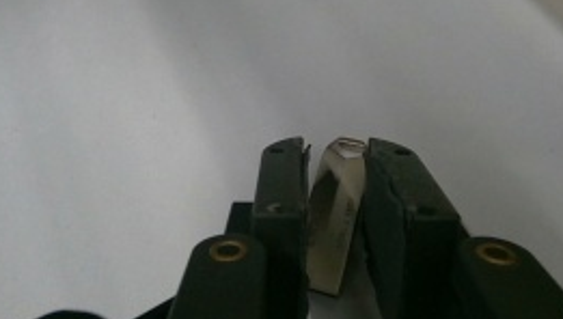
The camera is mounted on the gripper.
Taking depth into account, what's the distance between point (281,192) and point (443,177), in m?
Roughly 0.055 meters.
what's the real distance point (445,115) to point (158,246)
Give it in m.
Roughly 0.081 meters.
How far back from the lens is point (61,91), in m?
Roughly 0.136 meters.
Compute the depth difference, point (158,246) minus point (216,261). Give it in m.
Roughly 0.047 meters.
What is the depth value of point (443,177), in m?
Roughly 0.117 meters.
